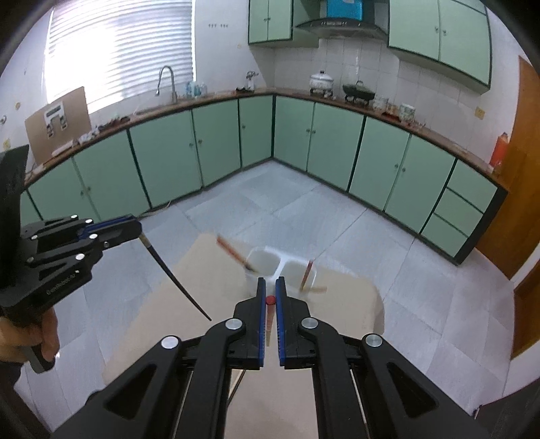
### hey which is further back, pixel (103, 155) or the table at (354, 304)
Measured from the camera, the farther of pixel (103, 155) and the table at (354, 304) is pixel (103, 155).

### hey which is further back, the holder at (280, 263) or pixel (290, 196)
Measured from the camera, the farther of the holder at (280, 263) and pixel (290, 196) is pixel (290, 196).

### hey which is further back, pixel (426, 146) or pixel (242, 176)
Measured from the camera, the farther of pixel (426, 146) and pixel (242, 176) is pixel (242, 176).

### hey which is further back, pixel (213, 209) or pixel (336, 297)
Measured from the camera, the farther of pixel (213, 209) and pixel (336, 297) is pixel (213, 209).

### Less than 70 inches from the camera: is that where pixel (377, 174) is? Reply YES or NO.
YES.

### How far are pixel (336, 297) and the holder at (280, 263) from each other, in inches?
The vector from pixel (336, 297) to the holder at (280, 263) has a length of 8.0 inches.

